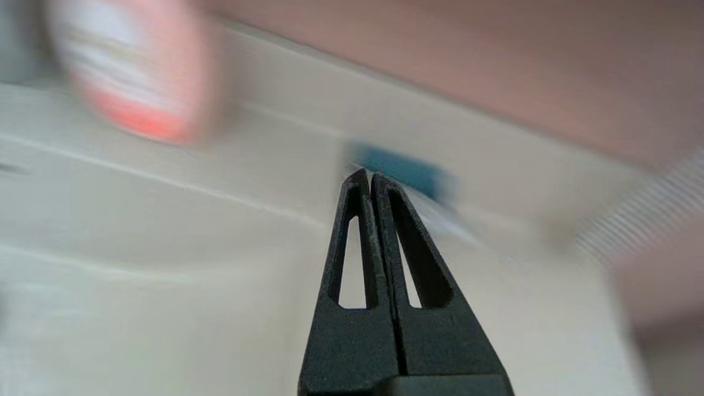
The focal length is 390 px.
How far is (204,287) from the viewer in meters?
0.385

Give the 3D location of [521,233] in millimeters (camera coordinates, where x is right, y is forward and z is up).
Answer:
(223, 520, -47)

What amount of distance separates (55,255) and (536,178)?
1.719 ft

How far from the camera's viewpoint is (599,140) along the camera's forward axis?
1.468ft

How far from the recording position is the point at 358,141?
1.442ft

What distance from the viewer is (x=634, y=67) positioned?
1.237ft

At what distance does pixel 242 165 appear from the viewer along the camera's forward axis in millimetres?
370

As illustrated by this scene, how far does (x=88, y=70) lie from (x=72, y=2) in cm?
5.3

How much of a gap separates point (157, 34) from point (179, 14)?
0.071 feet

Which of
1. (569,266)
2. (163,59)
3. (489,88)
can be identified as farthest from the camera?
(569,266)

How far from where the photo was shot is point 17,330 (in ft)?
1.101

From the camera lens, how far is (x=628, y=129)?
43.3cm

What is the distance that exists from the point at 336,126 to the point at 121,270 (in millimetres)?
264

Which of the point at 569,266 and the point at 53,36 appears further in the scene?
the point at 569,266

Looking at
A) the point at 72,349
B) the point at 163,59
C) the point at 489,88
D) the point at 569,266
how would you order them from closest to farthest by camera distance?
the point at 163,59, the point at 72,349, the point at 489,88, the point at 569,266

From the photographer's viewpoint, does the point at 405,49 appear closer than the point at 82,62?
No

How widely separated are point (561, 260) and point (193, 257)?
454mm

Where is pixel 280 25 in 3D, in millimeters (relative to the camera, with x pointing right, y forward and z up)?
(-68, 369, 163)

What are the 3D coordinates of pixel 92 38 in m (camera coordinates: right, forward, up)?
(-0.194, 0.286, 0.119)

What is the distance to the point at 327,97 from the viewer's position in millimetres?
402

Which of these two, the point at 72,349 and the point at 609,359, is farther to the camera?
the point at 609,359

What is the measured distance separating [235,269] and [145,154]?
13.6 cm

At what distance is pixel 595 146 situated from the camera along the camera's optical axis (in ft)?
1.493
